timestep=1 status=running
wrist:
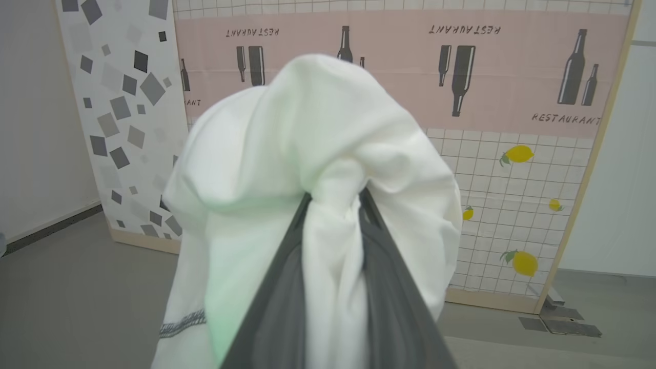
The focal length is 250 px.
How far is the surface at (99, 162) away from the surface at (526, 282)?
162.3 cm

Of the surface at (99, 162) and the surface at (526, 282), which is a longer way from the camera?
The surface at (99, 162)

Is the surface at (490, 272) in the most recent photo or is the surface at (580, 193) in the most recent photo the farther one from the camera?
The surface at (490, 272) in the most recent photo

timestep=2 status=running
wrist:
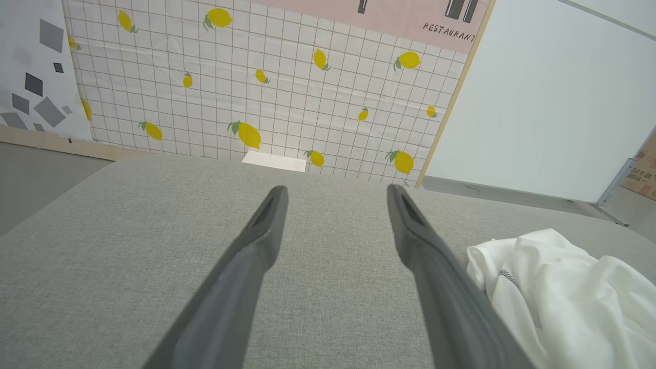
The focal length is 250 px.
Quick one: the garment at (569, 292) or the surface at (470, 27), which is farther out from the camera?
The surface at (470, 27)

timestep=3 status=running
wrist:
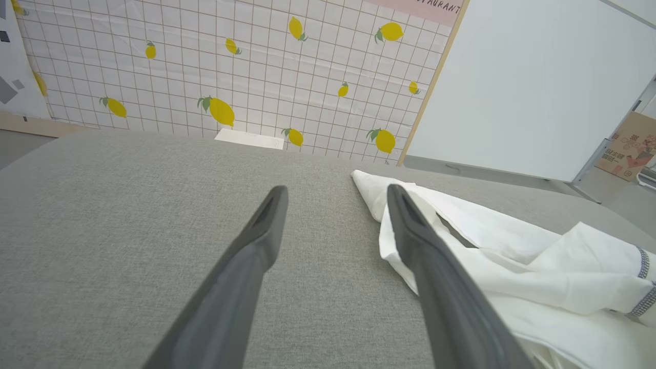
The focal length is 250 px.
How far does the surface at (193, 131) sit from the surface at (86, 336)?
79.9 cm

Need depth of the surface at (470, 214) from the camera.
32.6 cm

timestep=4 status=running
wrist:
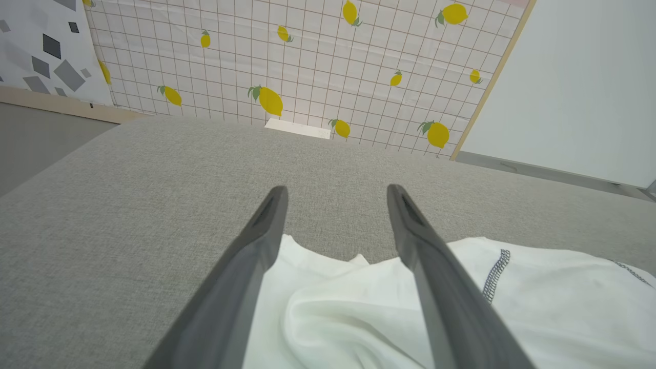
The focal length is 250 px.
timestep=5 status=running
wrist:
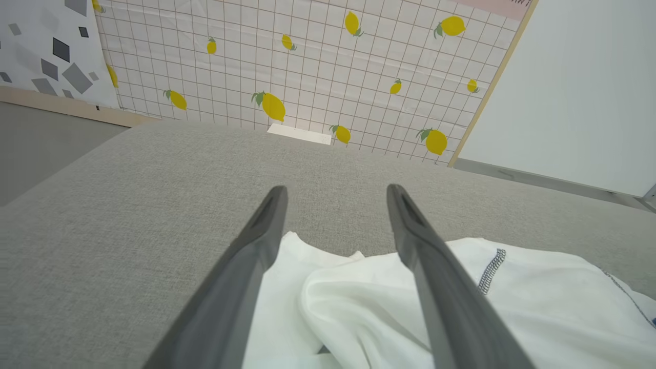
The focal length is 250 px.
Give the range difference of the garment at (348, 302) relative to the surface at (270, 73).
-62.2 cm

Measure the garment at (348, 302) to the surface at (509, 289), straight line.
14.1 cm

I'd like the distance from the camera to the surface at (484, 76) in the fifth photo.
73.9 cm

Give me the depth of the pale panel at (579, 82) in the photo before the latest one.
86.5 cm

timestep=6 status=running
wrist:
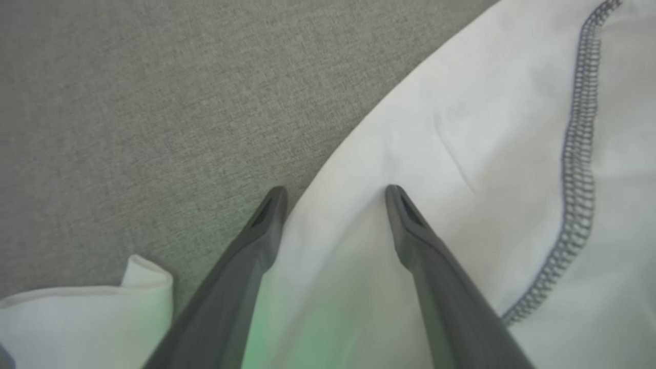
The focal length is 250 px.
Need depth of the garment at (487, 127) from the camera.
10.4 cm

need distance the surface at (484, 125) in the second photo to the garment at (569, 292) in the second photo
102.5 cm

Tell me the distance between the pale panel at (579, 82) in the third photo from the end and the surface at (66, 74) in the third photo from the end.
179.7 cm

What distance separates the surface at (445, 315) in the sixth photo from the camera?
5.8 cm

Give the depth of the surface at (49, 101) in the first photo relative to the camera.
110.2 cm

